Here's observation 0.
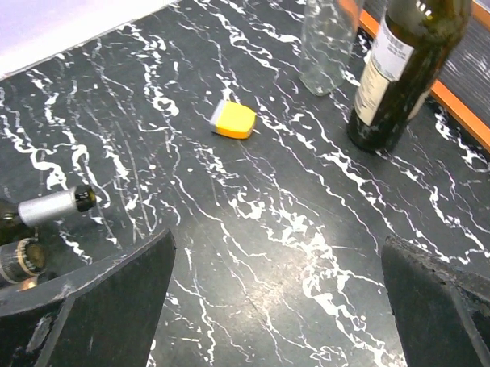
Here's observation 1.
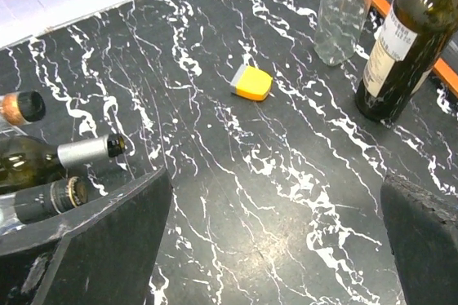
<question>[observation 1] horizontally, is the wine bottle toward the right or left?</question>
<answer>right</answer>
